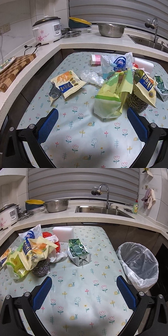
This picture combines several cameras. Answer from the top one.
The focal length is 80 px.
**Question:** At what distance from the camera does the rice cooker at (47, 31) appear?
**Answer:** In this image, the depth of the rice cooker at (47, 31) is roughly 51.7 cm.

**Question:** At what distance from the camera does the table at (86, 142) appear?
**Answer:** In this image, the depth of the table at (86, 142) is roughly 17.8 cm.

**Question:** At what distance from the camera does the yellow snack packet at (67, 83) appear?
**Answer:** In this image, the depth of the yellow snack packet at (67, 83) is roughly 30.7 cm.

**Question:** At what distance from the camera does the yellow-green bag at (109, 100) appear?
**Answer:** In this image, the depth of the yellow-green bag at (109, 100) is roughly 18.2 cm.

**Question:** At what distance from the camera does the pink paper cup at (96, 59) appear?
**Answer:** In this image, the depth of the pink paper cup at (96, 59) is roughly 39.1 cm.

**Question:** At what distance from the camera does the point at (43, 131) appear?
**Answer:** In this image, the depth of the point at (43, 131) is roughly 7.2 cm.

